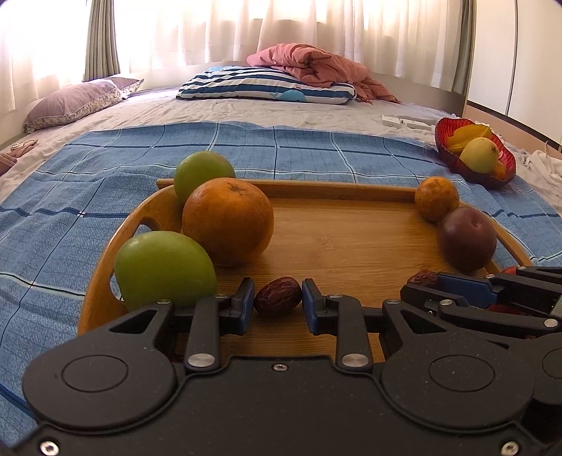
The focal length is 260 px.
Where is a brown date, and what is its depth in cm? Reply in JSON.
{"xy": [280, 296], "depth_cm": 14.6}
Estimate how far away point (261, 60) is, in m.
0.99
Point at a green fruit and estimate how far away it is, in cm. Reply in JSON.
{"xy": [157, 265], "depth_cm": 11.7}
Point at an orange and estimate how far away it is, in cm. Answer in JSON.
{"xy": [227, 216], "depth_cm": 15.9}
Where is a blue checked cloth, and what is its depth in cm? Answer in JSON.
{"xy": [61, 217], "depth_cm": 21.5}
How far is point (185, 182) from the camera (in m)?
0.21
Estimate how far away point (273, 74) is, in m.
0.90
